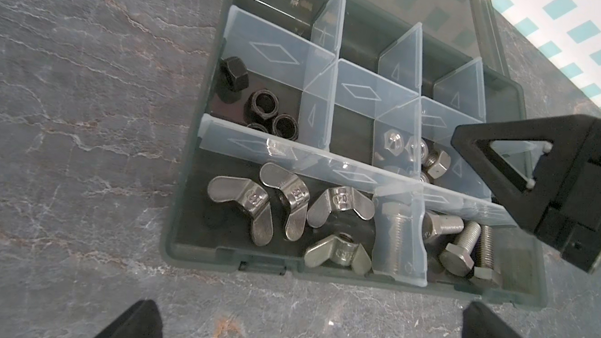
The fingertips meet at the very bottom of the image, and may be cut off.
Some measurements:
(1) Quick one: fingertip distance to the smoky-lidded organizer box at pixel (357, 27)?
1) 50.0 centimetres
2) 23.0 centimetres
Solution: 2
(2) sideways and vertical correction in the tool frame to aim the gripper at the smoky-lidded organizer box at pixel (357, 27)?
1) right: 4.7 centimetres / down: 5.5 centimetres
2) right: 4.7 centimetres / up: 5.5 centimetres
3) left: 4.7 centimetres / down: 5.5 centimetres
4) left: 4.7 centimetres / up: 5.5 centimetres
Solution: 2
